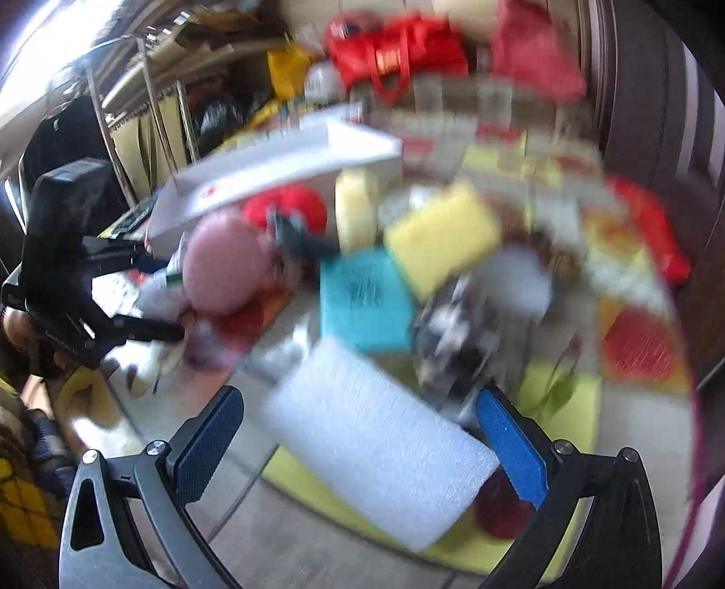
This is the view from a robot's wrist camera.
> How long would a straight line from the spot at pixel (249, 489) to the white foam block located at (376, 435) be?
2.6 inches
> How long would a straight line from the spot at pixel (450, 382) to the spot at pixel (359, 338) be?
1.7 inches
> How long would a straight line from the spot at pixel (270, 152) to the spot at pixel (378, 142) be?
9.1 inches
> How long would a straight line from the spot at pixel (234, 329) to the spot at pixel (370, 423) be?
4.6 inches
> Could you estimate how far the white foam block located at (376, 435) is from the camera?
3.9 inches
> Estimate how far from the lens the spot at pixel (378, 142) is.
11.9 inches
